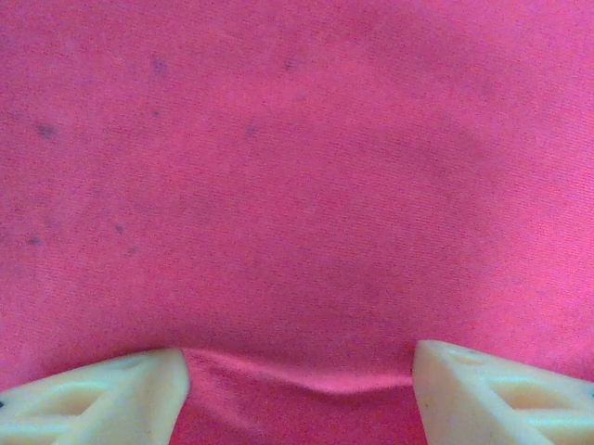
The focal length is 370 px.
depth reading for the point at (503, 213) (inches) ... 3.3
depth to the point at (433, 210) (inches) ... 3.2
the point at (513, 298) depth (from camera) (inches) ... 3.5
straight-line distance the point at (363, 98) to the point at (458, 36) (inches) ... 0.9
the point at (78, 268) camera depth (inches) ... 3.0
the point at (458, 36) range from camera (inches) ... 3.0
